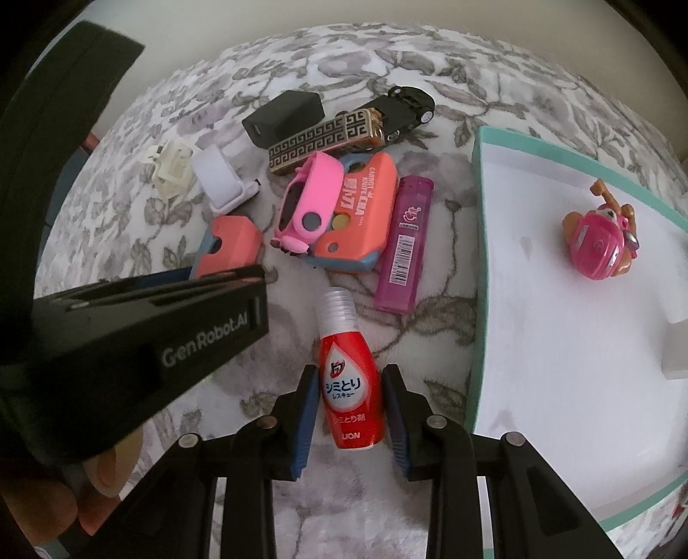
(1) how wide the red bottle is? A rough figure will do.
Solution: The physical width of the red bottle comes out to 1 inch.
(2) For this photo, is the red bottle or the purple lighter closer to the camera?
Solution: Between the red bottle and the purple lighter, the lens is nearest to the red bottle.
